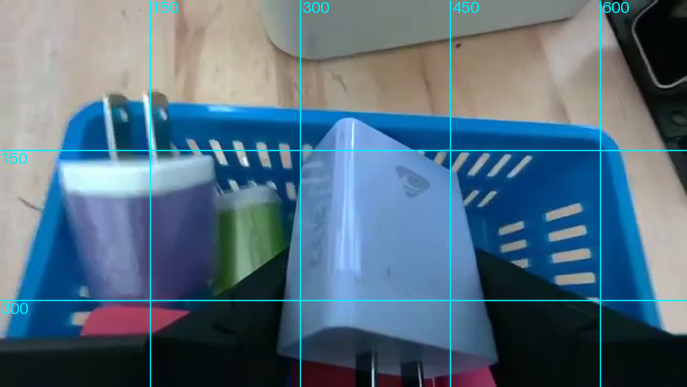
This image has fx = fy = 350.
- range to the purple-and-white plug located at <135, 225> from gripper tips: 67 mm.
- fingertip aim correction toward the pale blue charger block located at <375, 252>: Left 4 mm, then up 19 mm.
